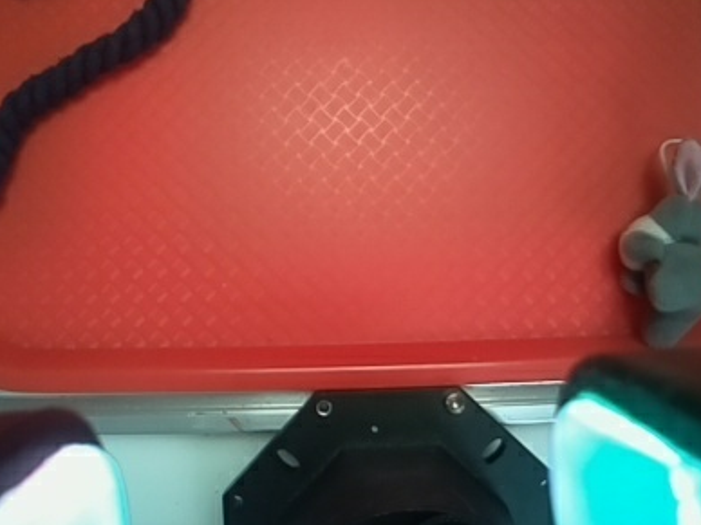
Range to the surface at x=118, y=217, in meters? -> 0.29 m from the camera.
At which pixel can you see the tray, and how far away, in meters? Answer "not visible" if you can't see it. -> x=338, y=332, 0.29 m
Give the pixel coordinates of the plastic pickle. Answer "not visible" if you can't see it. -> not visible
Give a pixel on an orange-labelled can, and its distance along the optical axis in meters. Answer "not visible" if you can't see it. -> not visible
